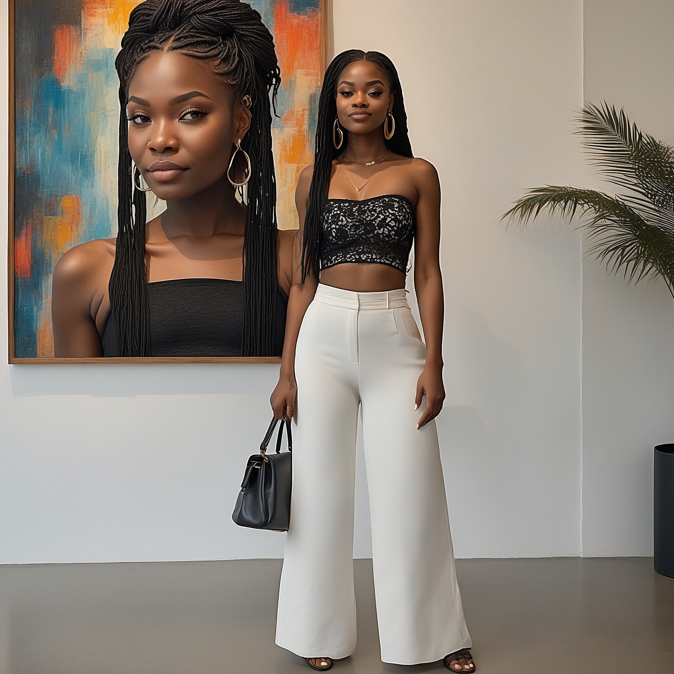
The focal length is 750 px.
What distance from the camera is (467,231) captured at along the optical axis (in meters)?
3.54

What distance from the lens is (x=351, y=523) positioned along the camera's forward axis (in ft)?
8.16

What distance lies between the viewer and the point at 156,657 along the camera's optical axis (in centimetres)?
257

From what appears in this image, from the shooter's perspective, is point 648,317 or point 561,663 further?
point 648,317

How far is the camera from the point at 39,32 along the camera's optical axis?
134 inches

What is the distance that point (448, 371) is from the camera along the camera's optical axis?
3.58 m

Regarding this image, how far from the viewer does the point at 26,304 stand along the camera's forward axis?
3.46m

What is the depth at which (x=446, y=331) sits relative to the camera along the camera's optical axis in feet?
11.7

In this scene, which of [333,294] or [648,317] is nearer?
[333,294]

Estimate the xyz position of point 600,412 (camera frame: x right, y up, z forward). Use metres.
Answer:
(1.26, -0.36, 3.56)

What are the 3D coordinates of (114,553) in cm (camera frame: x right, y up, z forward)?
(-104, -101, 353)

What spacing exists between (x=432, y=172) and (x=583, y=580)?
76.6 inches

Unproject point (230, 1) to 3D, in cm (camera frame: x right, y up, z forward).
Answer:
(-48, 151, 335)

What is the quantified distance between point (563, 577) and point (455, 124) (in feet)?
6.96

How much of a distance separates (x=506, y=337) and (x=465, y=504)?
0.83 meters

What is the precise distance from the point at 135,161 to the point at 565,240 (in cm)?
204

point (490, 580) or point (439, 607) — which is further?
point (490, 580)

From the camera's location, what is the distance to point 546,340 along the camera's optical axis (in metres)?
3.57

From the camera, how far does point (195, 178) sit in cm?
336

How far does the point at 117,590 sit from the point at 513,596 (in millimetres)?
1658

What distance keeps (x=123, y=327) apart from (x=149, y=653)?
57.0 inches
